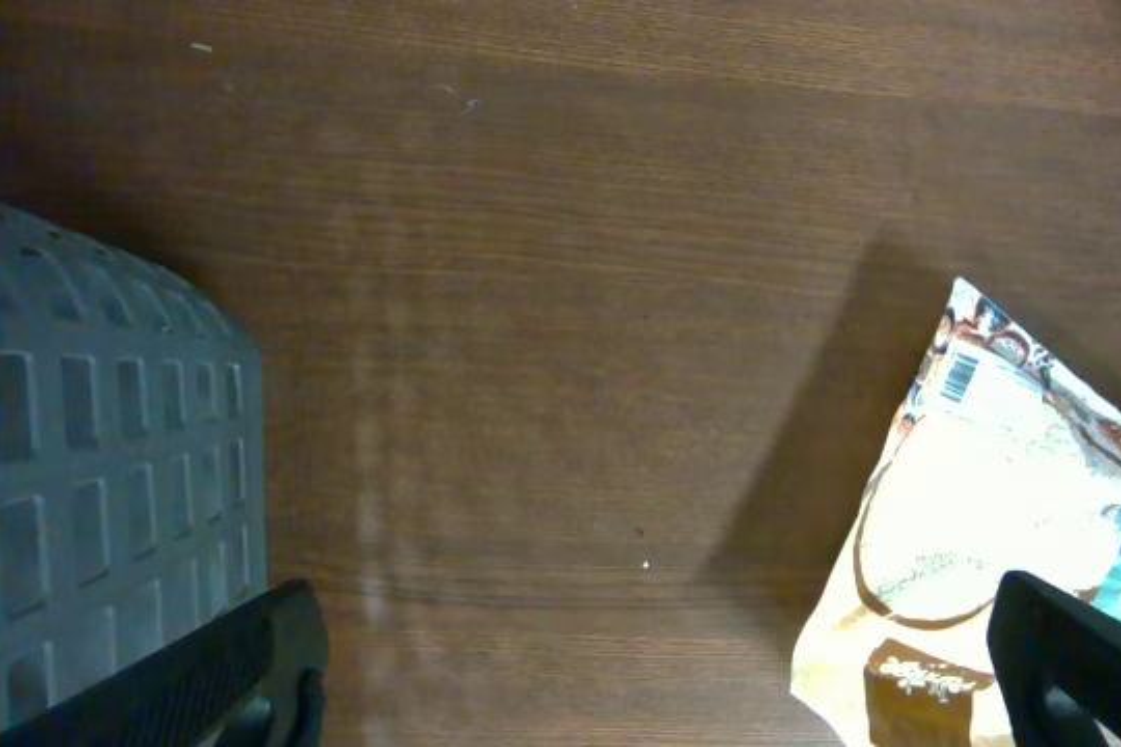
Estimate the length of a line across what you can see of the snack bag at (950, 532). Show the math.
Actual size ≈ 11.3 cm
Edges: (863, 493), (1077, 590)
Size in pixels = sqrt((1077 - 863)^2 + (590 - 493)^2) = 235 px
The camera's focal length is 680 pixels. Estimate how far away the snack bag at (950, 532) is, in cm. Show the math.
Depth = focal length * actual size / size in pixels = 680 * 11.3 / 235 = 32.7 cm
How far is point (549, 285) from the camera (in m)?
0.331
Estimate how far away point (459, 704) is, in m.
0.331
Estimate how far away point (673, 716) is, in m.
0.339
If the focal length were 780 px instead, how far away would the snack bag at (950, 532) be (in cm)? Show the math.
Depth = focal length * actual size / size in pixels = 780 * 11.3 / 235 = 37.5 cm
